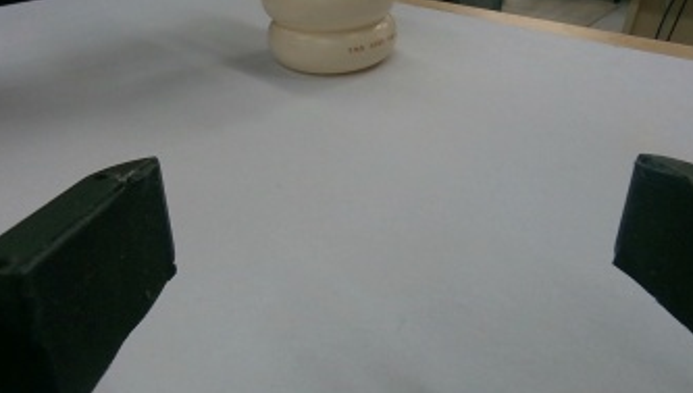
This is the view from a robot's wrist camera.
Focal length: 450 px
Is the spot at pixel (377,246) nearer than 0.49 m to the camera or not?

yes

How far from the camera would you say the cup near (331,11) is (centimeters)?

Somewhere near 30.6 cm.

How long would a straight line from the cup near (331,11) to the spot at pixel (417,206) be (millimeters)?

roughly 166 mm

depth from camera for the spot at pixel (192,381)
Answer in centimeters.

About 15.2 cm.

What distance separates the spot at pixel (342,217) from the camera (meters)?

I'd say 0.212 m.

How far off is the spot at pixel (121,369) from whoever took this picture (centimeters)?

Roughly 15.7 cm from the viewpoint.

